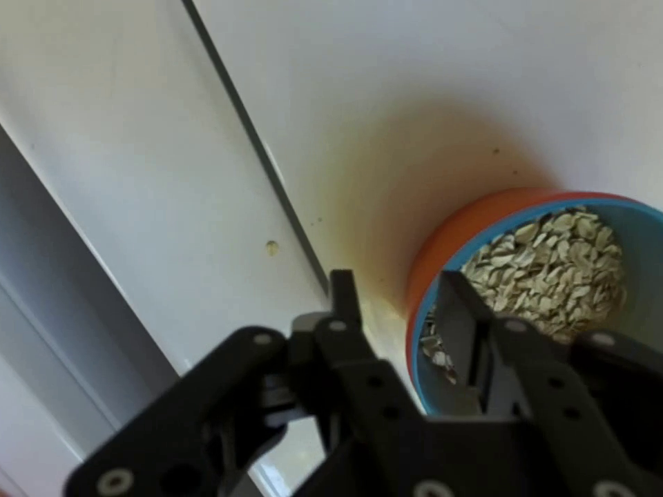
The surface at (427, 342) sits 24.6 cm from the camera.
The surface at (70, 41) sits 18.3 cm from the camera.
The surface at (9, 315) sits 24.4 cm from the camera.
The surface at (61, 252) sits 31.4 cm from the camera.
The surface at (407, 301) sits 23.8 cm from the camera.
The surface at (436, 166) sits 22.4 cm from the camera.
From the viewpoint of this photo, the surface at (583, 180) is 23.6 cm away.
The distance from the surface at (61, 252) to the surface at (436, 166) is 23.9 cm.
